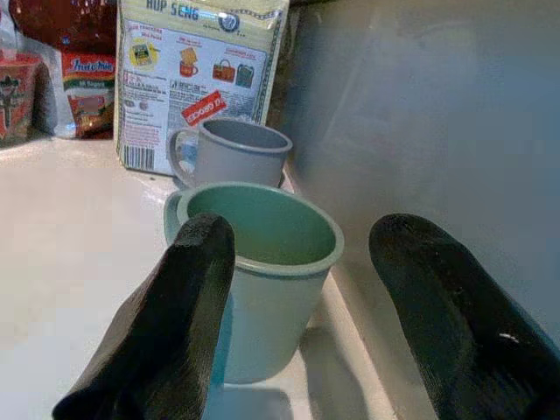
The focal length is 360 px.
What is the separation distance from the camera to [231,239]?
0.10 metres

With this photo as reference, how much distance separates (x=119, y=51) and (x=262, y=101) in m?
0.14

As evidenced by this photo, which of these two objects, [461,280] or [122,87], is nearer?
[461,280]

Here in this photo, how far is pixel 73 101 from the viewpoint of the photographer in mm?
394

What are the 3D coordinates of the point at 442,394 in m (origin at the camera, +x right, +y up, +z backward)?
(0.033, -0.038, -0.069)

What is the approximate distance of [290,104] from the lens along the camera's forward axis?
1.282 feet

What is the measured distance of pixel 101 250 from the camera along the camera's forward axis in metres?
0.25

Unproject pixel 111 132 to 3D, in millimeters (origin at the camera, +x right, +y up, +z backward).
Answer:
(-209, 91, -440)

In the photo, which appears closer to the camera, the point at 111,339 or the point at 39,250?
the point at 111,339

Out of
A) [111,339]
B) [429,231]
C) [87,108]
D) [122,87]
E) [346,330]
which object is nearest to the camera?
[111,339]

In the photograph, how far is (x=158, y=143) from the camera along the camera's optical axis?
0.36m

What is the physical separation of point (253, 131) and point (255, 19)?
0.10 meters

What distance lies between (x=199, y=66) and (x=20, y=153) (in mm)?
202

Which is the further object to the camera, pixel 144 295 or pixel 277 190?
pixel 277 190

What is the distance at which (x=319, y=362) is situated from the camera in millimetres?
195

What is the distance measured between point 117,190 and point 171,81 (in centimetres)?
11.5

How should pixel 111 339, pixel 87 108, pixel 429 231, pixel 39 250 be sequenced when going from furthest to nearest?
pixel 87 108 → pixel 39 250 → pixel 429 231 → pixel 111 339

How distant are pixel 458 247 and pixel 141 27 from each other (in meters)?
0.32

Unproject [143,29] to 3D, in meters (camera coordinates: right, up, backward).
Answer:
(-0.118, 0.155, -0.307)

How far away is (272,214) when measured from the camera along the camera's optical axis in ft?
0.70

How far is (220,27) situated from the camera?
1.013ft

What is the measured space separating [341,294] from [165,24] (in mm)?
269

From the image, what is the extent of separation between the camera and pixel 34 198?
28.9 cm
